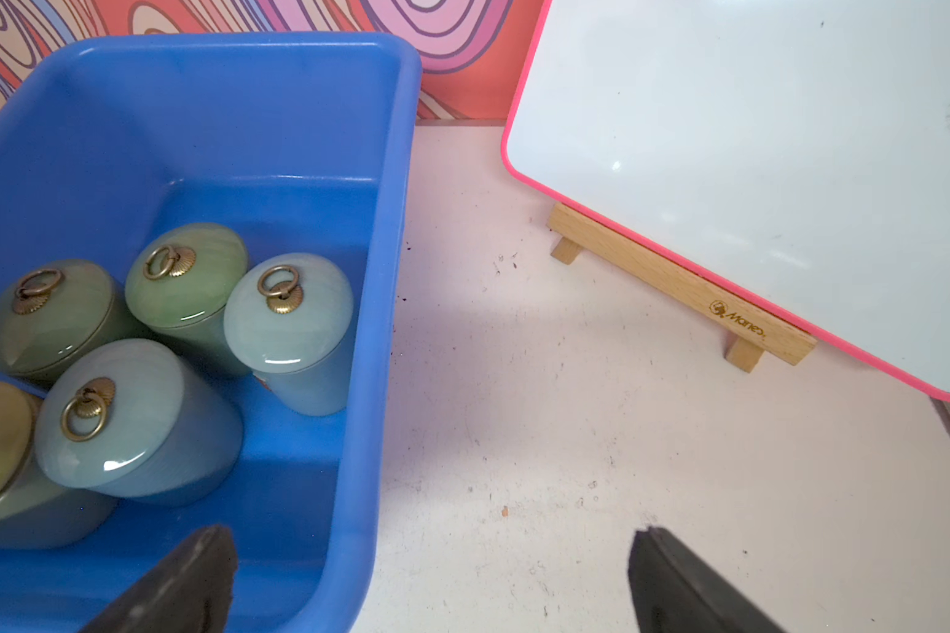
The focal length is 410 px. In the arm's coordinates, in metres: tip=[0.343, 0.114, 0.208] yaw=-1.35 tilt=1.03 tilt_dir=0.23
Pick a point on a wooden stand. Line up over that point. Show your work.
Wooden stand: at (760, 331)
Where the gripper would land: (450, 582)
Offset right in the picture ≈ 0.215 m
Offset up in the picture ≈ 0.138 m
Picture right, in the arm's axes = (cos(yaw), sin(yaw)) = (cos(-1.35), sin(-1.35)) = (0.219, -0.976)
Picture up, in the arm's axes = (-sin(yaw), cos(yaw)) = (0.976, 0.219)
Move = offset right × picture right + offset up × picture up = 0.215 × (0.219, -0.976) + 0.138 × (0.976, 0.219) = (0.182, -0.180) m
New position = tip + move = (0.343, 0.114) + (0.182, -0.180) = (0.525, -0.066) m
Distance to move = √(0.182² + (-0.180)²) = 0.256 m
Already lined up (within 0.02 m)? 0.256 ≥ 0.02, so no
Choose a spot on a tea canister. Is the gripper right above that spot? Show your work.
Tea canister: at (137, 434)
Where the gripper would land: (450, 582)
Offset right in the picture ≈ -0.166 m
Offset up in the picture ≈ 0.059 m
Picture right, in the arm's axes = (cos(yaw), sin(yaw)) = (cos(-1.35), sin(-1.35)) = (0.219, -0.976)
Picture up, in the arm's axes = (-sin(yaw), cos(yaw)) = (0.976, 0.219)
Move = offset right × picture right + offset up × picture up = -0.166 × (0.219, -0.976) + 0.059 × (0.976, 0.219) = (0.021, 0.175) m
New position = tip + move = (0.343, 0.114) + (0.021, 0.175) = (0.364, 0.289) m
Distance to move = √(0.021² + 0.175²) = 0.176 m
Lined up (within 0.02 m)? 0.176 ≥ 0.02, so no
